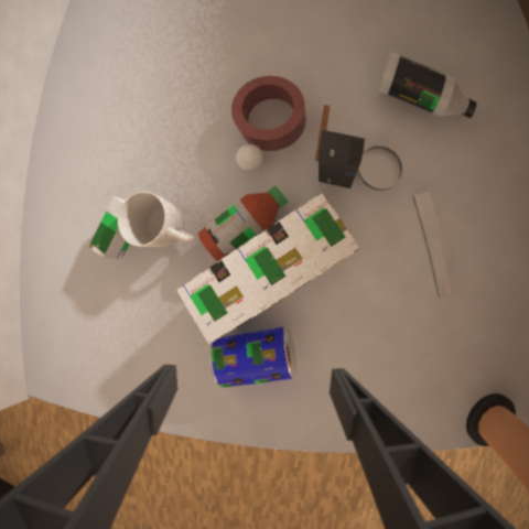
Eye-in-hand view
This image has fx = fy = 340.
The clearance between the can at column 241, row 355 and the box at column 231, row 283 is 7 mm.
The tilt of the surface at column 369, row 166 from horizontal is 0 degrees.
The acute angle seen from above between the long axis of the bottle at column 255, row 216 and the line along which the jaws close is 38 degrees.
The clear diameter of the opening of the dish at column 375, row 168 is 65 mm.
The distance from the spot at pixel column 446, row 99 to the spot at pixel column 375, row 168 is 154 mm.
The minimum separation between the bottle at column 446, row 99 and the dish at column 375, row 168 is 82 mm.
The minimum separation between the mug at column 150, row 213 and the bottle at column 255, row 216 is 9 mm.
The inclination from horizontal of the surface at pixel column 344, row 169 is 90 degrees.
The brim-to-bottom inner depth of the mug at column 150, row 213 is 81 mm.
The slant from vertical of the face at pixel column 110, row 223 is 90 degrees.
